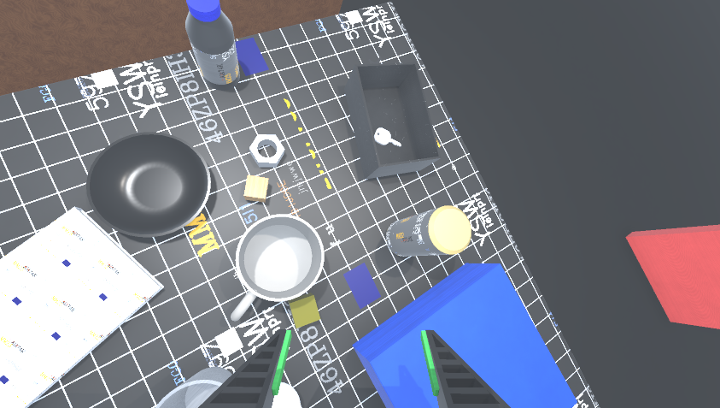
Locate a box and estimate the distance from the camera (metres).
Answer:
[476, 334], 0.382 metres

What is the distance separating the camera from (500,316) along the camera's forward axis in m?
0.396

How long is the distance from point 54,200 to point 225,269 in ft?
0.650

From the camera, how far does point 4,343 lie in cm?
30.7

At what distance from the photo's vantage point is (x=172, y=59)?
1.353ft

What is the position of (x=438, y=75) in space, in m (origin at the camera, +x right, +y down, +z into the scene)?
(0.386, -0.629, 1.530)

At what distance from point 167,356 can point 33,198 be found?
228 mm

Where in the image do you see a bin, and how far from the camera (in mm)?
(392, 114), 489 mm

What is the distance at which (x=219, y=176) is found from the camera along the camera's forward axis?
0.403m

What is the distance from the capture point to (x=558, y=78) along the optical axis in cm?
176.5

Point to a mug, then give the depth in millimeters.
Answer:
[278,260], 402 millimeters

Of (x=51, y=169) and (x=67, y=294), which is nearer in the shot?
(x=67, y=294)

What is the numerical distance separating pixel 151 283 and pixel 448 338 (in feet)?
1.140

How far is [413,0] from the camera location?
157.0cm

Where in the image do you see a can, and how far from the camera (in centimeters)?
(430, 233), 32.8 centimeters

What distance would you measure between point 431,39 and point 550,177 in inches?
36.71

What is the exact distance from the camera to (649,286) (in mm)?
1680

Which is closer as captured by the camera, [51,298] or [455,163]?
[51,298]

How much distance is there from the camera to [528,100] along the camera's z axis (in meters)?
1.670

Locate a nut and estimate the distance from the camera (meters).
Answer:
[269,142], 0.418 meters

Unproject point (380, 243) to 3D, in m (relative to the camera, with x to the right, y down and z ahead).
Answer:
(0.030, 0.057, 0.449)

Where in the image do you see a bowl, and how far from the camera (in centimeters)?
[148,184], 37.5 centimeters

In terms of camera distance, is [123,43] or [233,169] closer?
[233,169]
